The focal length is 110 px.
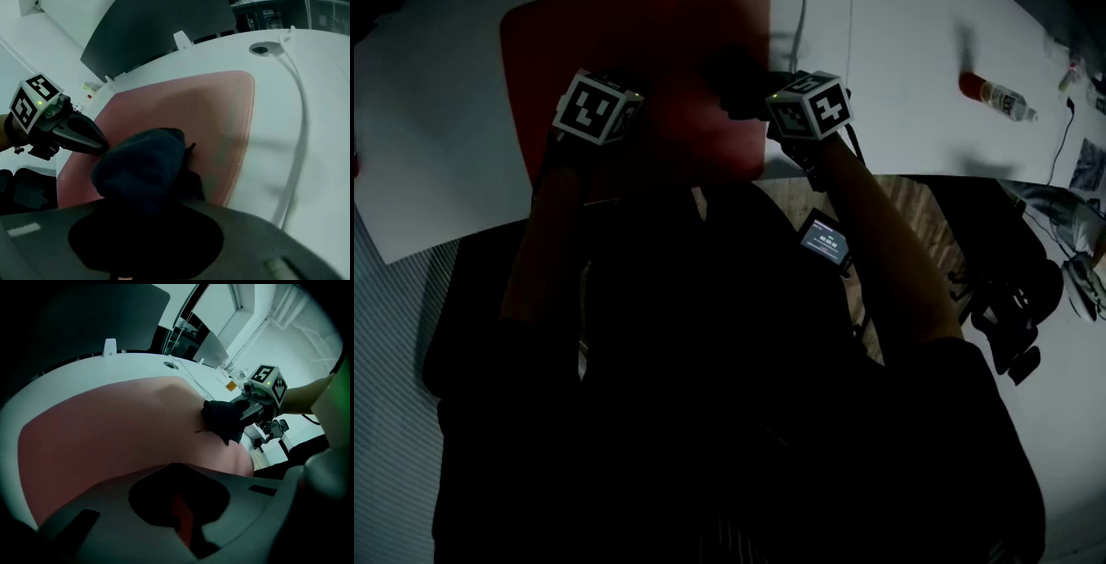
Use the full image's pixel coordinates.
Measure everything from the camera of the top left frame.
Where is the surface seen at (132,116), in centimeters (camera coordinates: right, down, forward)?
(-8.5, -4.8, 22.0)

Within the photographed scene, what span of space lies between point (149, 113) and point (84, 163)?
0.661ft

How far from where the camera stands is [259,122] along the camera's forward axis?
0.336 ft

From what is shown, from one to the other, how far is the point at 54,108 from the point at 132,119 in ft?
0.49

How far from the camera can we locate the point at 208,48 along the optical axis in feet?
0.76

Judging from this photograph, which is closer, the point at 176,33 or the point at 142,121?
the point at 142,121

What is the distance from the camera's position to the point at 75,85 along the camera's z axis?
1.939 ft

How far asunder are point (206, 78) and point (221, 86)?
4.1cm

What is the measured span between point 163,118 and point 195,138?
0.218 feet

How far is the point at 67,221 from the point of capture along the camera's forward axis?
0.03 m

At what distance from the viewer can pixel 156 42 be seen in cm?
30.4

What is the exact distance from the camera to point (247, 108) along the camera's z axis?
0.377 ft

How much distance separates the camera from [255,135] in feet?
0.32

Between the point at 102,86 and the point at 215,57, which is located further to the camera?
the point at 102,86

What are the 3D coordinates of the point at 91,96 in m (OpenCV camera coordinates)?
(-0.609, -0.332, 0.682)

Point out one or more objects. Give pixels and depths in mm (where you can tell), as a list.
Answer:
- dark panel (151, 11)
- white cable (303, 127)
- dark cloth (137, 160): 80 mm

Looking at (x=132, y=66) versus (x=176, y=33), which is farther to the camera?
(x=132, y=66)

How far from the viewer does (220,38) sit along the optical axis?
23.4 centimetres
